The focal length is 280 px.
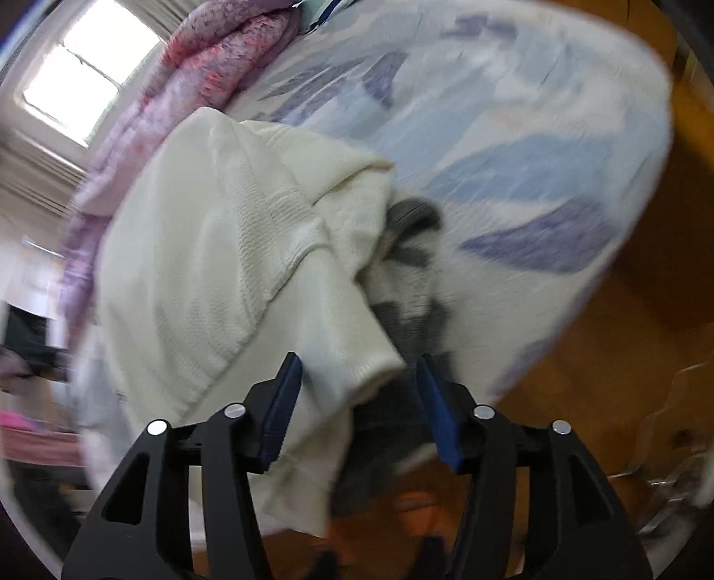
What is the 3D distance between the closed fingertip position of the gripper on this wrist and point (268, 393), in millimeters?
53

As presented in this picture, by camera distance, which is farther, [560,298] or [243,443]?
[560,298]

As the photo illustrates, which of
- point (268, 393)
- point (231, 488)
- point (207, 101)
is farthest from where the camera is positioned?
point (207, 101)

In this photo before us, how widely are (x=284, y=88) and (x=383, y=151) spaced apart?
381 millimetres

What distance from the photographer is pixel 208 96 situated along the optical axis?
0.508 metres

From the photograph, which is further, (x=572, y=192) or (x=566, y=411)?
(x=566, y=411)

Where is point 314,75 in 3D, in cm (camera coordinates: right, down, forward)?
(-9.2, -47.2, 46.4)

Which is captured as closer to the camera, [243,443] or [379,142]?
[243,443]

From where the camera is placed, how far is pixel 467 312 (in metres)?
0.247

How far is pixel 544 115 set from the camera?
0.871 feet

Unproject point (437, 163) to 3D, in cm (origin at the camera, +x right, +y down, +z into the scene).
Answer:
(9.7, -15.3, 29.7)

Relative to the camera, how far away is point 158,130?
1.758ft

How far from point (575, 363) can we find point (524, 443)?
791 mm

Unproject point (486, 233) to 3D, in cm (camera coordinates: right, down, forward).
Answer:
(13.4, -5.9, 25.8)

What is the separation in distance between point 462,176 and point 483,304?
15.1 cm

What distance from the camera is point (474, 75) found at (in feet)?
1.054

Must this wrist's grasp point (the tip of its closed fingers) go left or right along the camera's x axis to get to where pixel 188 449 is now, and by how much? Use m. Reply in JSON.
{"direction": "left", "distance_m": 0.050}

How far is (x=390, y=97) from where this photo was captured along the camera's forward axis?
14.02 inches

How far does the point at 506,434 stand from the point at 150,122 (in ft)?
3.407

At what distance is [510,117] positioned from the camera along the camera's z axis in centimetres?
28.3

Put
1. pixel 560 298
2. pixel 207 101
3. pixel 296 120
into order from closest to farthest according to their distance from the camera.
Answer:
pixel 560 298 → pixel 296 120 → pixel 207 101

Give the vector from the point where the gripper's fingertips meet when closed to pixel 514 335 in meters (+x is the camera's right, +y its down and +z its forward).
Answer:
(0.147, 0.006, 0.096)

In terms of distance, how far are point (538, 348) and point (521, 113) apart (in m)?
0.319

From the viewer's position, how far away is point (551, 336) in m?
0.212

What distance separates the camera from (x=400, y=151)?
319 mm

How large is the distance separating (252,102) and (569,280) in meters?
0.723

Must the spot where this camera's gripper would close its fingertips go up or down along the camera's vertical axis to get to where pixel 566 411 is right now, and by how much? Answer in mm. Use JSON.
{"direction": "down", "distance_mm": 307}
